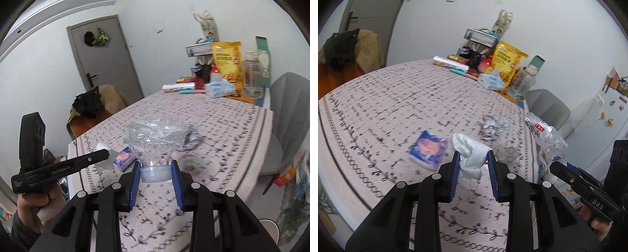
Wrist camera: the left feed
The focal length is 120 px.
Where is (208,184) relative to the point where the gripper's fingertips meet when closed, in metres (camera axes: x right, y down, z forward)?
(0.102, 0.064, 0.070)

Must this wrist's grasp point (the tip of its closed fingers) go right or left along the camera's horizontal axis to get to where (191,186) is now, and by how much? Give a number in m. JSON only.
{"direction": "right", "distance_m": 0.025}

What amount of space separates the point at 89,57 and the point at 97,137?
156.7 centimetres

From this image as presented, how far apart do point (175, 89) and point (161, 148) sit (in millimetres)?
625

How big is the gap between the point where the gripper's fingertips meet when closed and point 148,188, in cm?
13.1

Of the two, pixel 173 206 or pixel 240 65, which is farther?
pixel 240 65

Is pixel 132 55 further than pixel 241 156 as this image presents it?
Yes

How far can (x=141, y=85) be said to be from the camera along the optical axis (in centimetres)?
198.6

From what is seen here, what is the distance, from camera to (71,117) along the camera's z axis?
2.556 ft

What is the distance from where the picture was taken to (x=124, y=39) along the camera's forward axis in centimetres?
150.7

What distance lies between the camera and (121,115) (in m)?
0.61

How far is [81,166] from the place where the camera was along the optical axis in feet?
0.46

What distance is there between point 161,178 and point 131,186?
0.124ft

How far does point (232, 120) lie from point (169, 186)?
0.29 metres

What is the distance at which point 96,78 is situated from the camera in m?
1.51

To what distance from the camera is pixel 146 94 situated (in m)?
2.04

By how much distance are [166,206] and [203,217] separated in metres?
0.17

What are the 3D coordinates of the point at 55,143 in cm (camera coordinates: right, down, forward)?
(-155.5, 16.4, 136.8)

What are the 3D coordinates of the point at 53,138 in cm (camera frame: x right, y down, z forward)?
(-156.6, 9.3, 133.4)

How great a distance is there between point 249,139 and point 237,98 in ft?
0.99

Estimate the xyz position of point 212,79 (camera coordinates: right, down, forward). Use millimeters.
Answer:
(271, -250, 478)

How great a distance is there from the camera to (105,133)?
19.46 inches

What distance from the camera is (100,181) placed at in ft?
0.90

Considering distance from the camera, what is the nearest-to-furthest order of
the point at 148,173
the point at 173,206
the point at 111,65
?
1. the point at 148,173
2. the point at 173,206
3. the point at 111,65

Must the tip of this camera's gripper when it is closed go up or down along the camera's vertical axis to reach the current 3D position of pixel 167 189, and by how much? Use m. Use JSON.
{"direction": "down", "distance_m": 0.076}

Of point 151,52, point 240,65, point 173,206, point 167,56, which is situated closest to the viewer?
point 173,206
